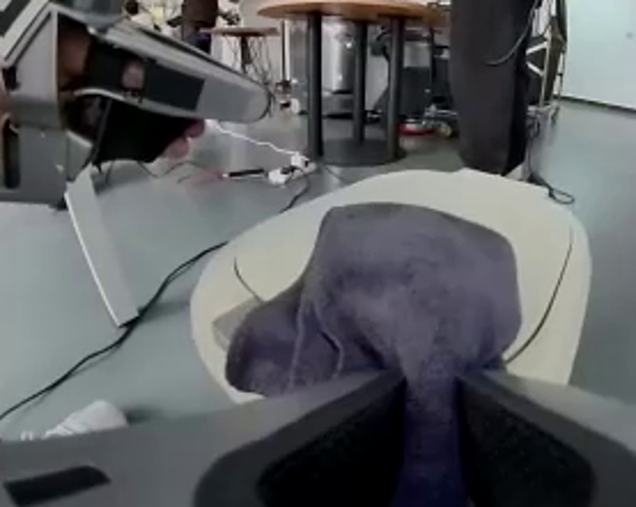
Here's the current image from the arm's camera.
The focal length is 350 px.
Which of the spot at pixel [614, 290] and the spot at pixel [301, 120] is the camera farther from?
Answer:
the spot at pixel [301, 120]
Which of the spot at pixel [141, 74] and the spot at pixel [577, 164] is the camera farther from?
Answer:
the spot at pixel [577, 164]
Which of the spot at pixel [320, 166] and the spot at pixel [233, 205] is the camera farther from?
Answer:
the spot at pixel [320, 166]
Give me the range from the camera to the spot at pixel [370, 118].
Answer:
2.41 m
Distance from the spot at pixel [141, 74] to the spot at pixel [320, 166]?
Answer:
1.52 m
